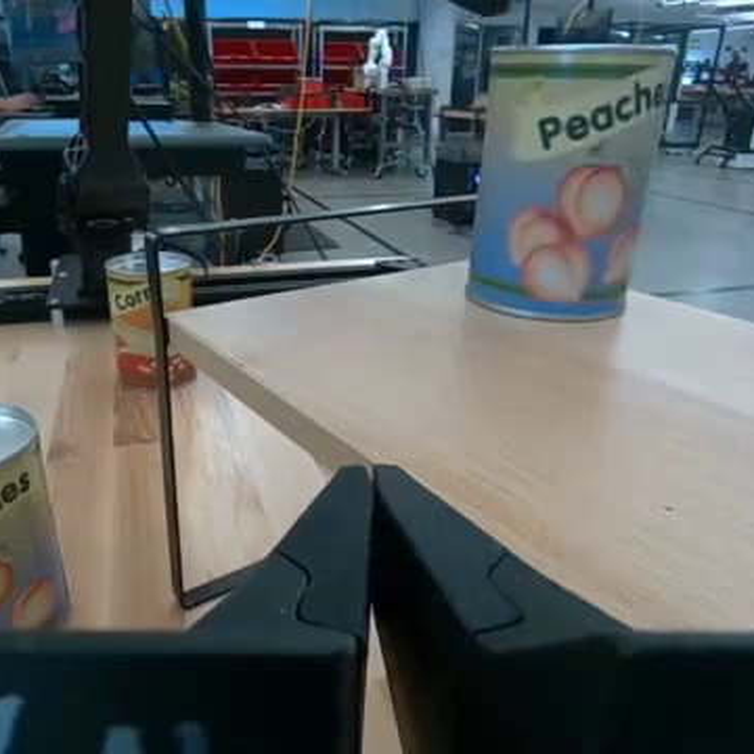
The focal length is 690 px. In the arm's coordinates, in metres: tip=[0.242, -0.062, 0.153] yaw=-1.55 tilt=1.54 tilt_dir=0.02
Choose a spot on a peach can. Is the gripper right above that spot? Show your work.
Peach can: at (570, 176)
Where the gripper would land: (369, 627)
Gap right in the picture ~ 0.082 m
Gap up in the picture ~ 0.158 m
Picture right, in the arm's axes = (cos(yaw), sin(yaw)) = (cos(-1.55), sin(-1.55)) = (0.021, -1.000)
Picture up, in the arm's axes = (-sin(yaw), cos(yaw)) = (1.000, 0.021)
Move = gap right * picture right + gap up * picture up = 0.082 * (0.021, -1.000) + 0.158 * (1.000, 0.021) = (0.160, -0.079) m
New position = tip + move = (0.242, -0.062) + (0.160, -0.079) = (0.402, -0.141) m
Length of the move = sqrt(0.160**2 + (-0.079)**2) = 0.178 m
Lined up (within 0.02 m)? 0.178 >= 0.02, so no
